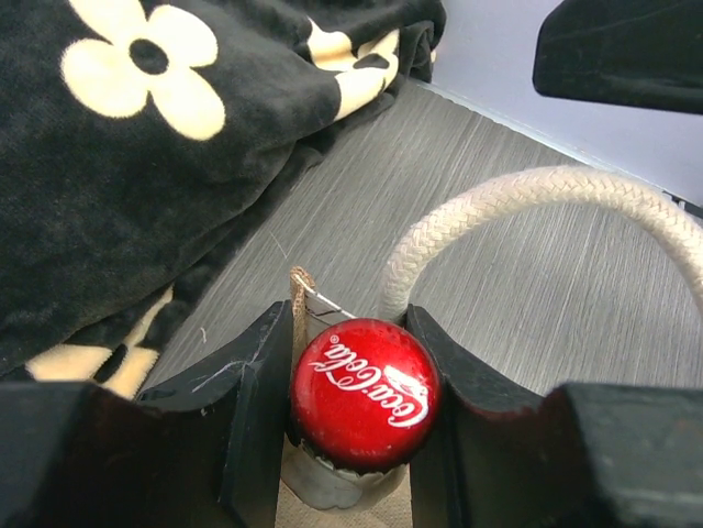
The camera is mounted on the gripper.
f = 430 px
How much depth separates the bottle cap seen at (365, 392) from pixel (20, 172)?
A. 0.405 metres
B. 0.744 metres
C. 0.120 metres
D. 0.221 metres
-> C
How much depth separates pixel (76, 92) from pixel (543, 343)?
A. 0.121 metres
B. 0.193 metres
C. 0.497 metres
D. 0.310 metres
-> A
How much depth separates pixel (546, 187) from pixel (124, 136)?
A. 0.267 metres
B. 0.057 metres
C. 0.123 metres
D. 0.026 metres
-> C
